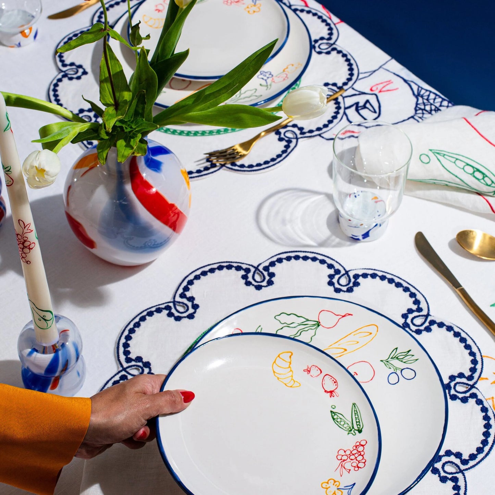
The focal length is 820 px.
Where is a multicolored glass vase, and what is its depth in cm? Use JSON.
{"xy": [128, 204], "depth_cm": 81.4}
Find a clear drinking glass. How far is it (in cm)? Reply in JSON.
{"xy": [369, 176], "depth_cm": 87.4}
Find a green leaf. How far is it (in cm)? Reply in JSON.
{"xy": [218, 88], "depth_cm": 78.0}
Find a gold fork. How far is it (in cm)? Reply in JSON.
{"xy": [249, 144], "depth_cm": 101.4}
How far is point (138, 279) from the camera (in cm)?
89.8
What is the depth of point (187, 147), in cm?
102.2
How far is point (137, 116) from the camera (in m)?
0.787
